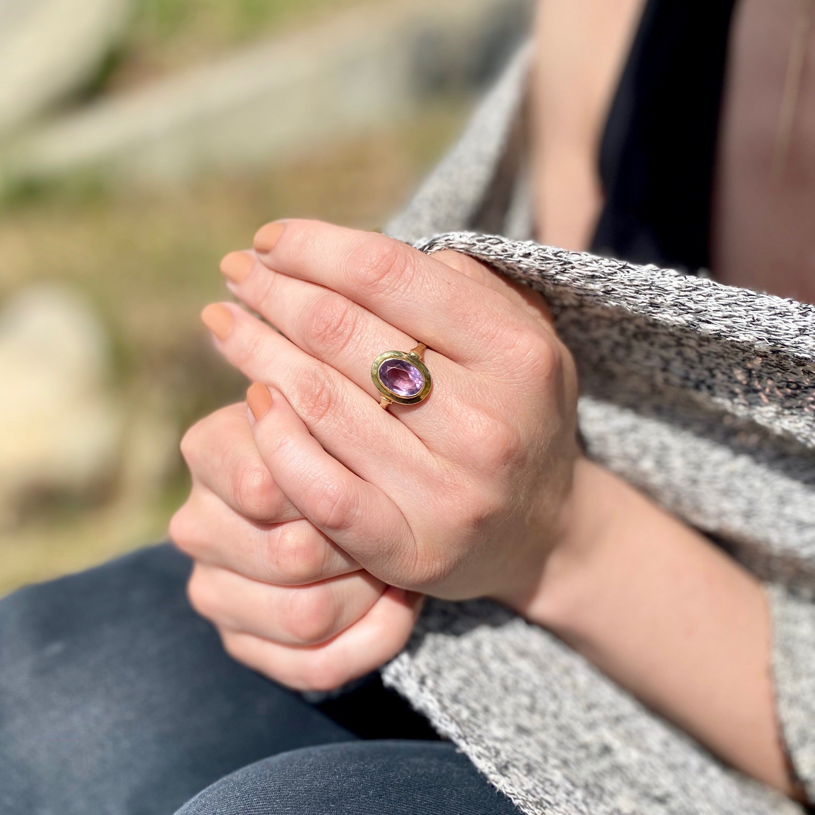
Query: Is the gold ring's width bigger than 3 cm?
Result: No.
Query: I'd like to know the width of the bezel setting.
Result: About 1.4 cm.
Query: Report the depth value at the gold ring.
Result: About 28.1 cm.
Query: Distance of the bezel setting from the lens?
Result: About 28.0 cm.
